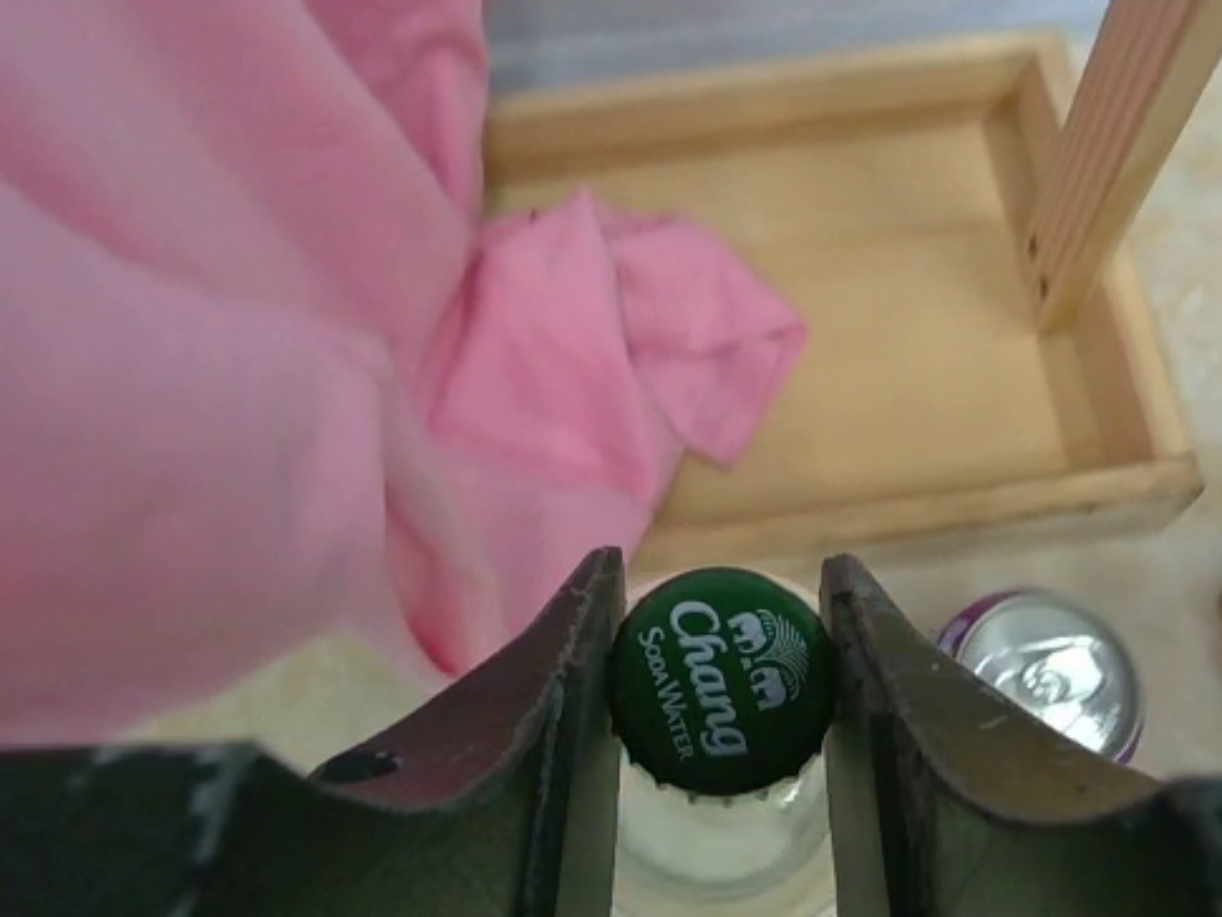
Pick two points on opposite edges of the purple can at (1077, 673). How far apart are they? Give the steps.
Real size ≈ 5.6 cm
Opposite edges: (974, 605), (1142, 717)
Size in the image = √((1142 - 974)² + (717 - 605)²) = 202 px
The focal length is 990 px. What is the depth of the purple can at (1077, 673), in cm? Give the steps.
Distance = focal length · real size / size in the image = 990 · 5.6 / 202 = 27.4 cm
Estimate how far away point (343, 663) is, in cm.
41.7
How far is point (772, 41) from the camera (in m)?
0.537
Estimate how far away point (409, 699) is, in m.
0.409
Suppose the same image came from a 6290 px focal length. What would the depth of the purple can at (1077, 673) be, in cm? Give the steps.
Distance = focal length · real size / size in the image = 6290 · 5.6 / 202 = 174.4 cm
